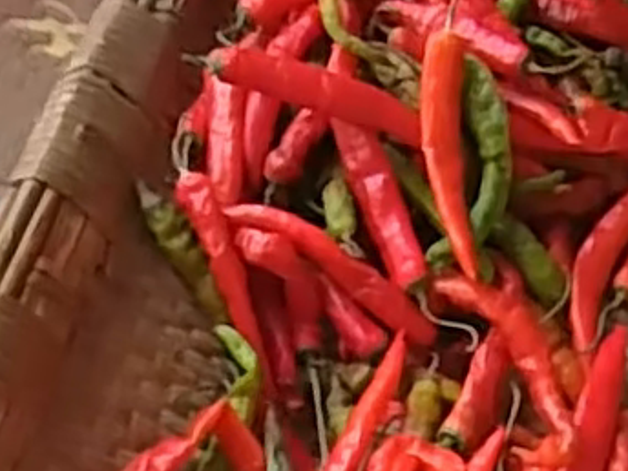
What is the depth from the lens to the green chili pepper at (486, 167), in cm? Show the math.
Edges: (478, 58), (439, 261)
Actual span across the line of sight ≈ 8.5 cm
Span in pixels = √((478 - 439)² + (261 - 58)²) = 207 px
Focal length ≈ 1110 px
Distance = focal length × actual span / span in pixels = 1110 × 8.5 / 207 = 45.6 cm
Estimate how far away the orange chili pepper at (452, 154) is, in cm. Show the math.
Edges: (447, 27), (463, 273)
Actual span across the line of sight ≈ 9.9 cm
Span in pixels = √((463 - 447)² + (273 - 27)²) = 247 px
Distance = focal length × actual span / span in pixels = 1110 × 9.9 / 247 = 44.5 cm
